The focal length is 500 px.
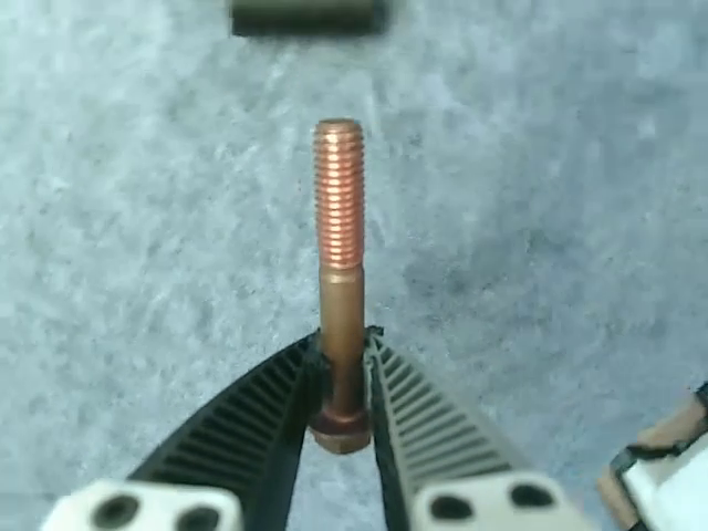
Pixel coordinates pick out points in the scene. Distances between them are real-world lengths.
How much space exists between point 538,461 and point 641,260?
0.345ft

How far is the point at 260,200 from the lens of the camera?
0.155m

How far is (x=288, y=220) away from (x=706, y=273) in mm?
155

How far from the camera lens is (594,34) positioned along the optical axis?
14.0 centimetres

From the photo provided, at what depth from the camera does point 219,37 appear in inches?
5.21

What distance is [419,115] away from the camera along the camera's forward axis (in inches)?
5.78

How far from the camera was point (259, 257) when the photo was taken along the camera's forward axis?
16.5 cm

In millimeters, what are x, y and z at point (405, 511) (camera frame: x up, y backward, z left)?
(-36, -73, -8)

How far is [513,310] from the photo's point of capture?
7.28 inches

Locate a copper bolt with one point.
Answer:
(339, 198)

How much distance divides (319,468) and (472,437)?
150mm

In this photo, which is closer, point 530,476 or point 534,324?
point 530,476

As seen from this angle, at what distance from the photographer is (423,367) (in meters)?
0.105

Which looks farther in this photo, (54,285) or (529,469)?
(54,285)

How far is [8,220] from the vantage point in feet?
0.497

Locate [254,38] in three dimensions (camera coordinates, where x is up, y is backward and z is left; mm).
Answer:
(60, -133, 26)

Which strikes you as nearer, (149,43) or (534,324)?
(149,43)

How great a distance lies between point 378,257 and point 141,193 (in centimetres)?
7.7
